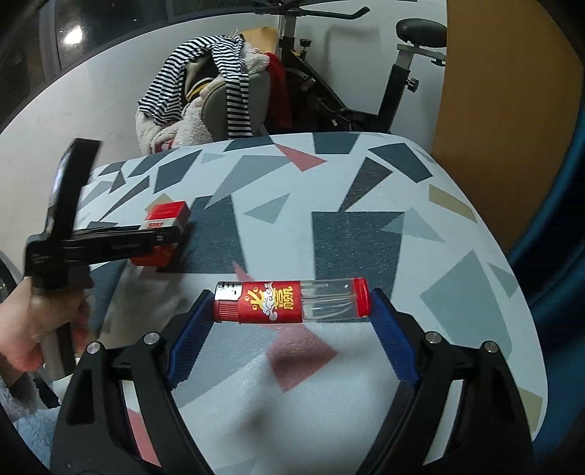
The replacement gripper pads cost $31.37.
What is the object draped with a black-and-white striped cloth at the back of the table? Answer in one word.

Chair

Give me the depth of the spot located at (293, 301). In centimeters, please. Leave out the unit.

10.1

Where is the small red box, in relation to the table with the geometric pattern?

On the table

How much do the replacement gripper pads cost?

The replacement gripper pads cost $31.37.

What is the depth value of the spot at pixel (133, 98)? In centimeters, please. Leave out the unit.

76.0

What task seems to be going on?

A gripper is holding a clear cylindrical item with a red label over the table, apparently to pick it up or put it down.

